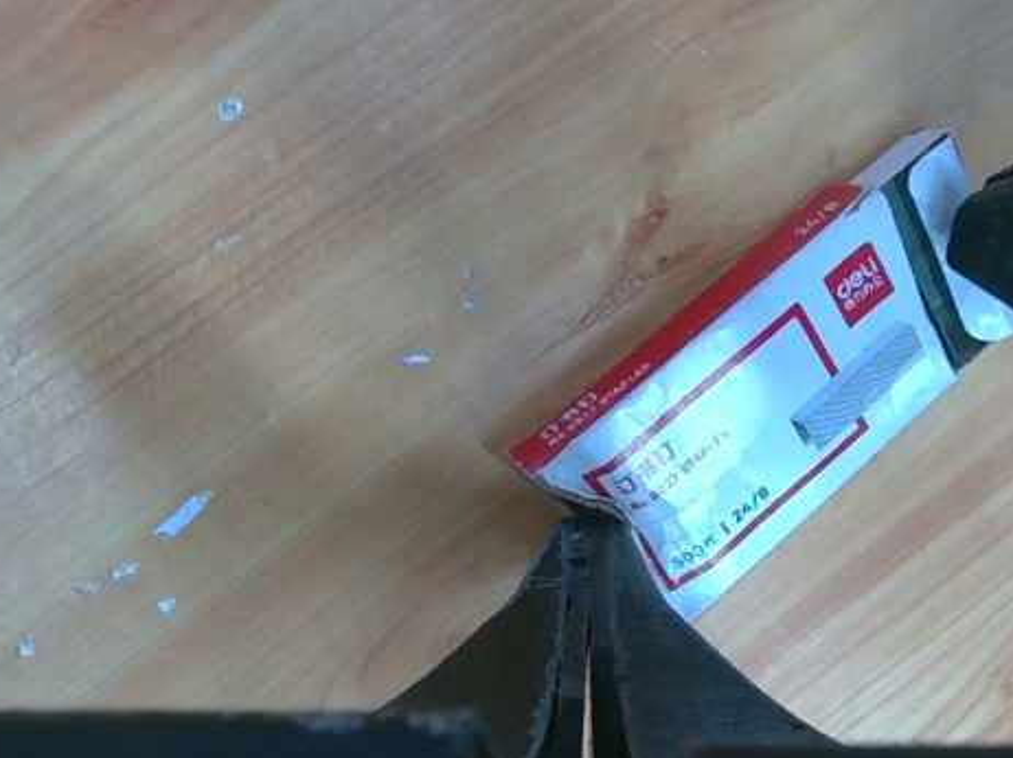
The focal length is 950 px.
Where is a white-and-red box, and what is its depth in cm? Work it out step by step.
Pixel: (737, 404)
Opposite edges: (718, 280), (869, 460)
Size in pixels = √((869 - 718)² + (460 - 280)²) = 235 px
Physical size ≈ 3.8 cm
Depth = focal length × physical size / size in pixels = 950 × 3.8 / 235 = 15.4 cm
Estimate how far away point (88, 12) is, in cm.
10.9
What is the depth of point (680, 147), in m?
0.14
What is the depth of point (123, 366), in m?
0.12
